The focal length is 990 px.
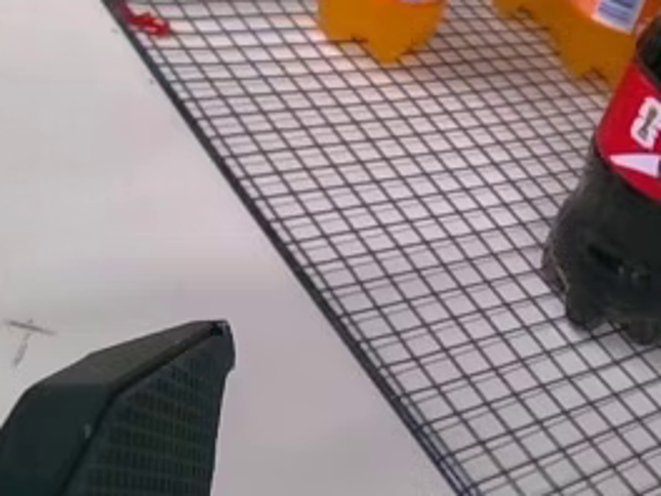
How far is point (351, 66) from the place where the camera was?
46.0 cm

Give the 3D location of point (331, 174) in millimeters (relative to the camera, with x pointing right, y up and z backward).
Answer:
(2, 29, -393)

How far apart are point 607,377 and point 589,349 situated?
0.013 metres

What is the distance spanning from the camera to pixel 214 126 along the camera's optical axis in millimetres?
398

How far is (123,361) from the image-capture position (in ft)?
0.278

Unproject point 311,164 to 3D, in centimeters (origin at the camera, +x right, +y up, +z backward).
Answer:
(-0.6, 3.3, -39.4)

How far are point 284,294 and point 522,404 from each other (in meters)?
0.087

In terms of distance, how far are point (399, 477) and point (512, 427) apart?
1.88 inches

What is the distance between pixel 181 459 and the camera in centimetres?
8.9

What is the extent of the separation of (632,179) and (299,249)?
0.118 metres

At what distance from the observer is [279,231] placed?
358 mm

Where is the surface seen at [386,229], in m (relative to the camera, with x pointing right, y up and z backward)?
(0.023, 0.007, -0.375)

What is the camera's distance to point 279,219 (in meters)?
0.365

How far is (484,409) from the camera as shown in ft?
1.038

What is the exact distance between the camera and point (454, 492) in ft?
0.944

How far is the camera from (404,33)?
456 mm
